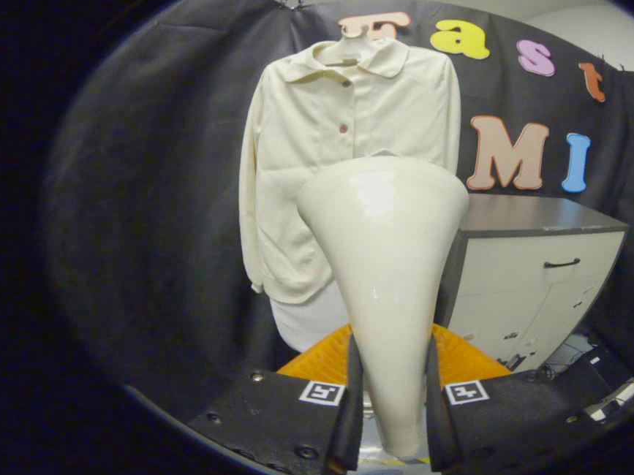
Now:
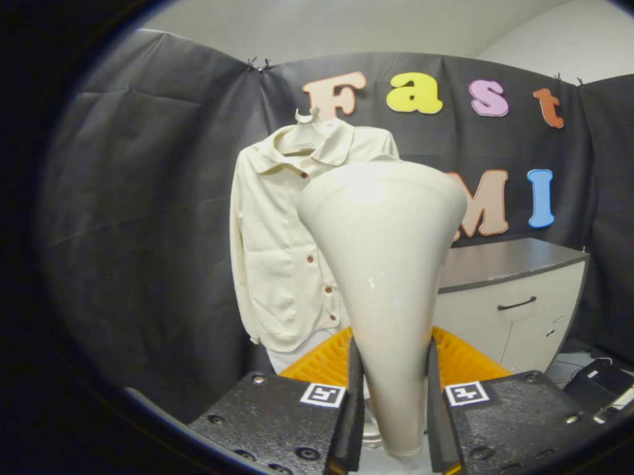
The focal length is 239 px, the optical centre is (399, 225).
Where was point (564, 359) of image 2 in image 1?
[571, 341]
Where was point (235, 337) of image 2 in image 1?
[233, 286]
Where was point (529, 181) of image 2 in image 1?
[568, 143]
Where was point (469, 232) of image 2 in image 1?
[504, 182]
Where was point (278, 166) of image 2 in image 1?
[315, 73]
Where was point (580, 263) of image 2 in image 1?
[620, 233]
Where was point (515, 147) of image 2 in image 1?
[558, 108]
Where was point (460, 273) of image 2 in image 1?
[509, 220]
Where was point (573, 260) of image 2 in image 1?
[615, 228]
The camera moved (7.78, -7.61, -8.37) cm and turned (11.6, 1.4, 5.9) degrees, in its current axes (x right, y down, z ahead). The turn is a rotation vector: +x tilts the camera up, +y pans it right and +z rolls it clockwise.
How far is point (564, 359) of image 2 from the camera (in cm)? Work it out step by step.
Same point in image 1: (571, 341)
Lens distortion: too large to triangulate
Depth ≈ 109.8 cm
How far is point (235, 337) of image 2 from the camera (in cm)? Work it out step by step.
Same point in image 1: (233, 286)
Lens distortion: too large to triangulate
Depth ≈ 57.4 cm
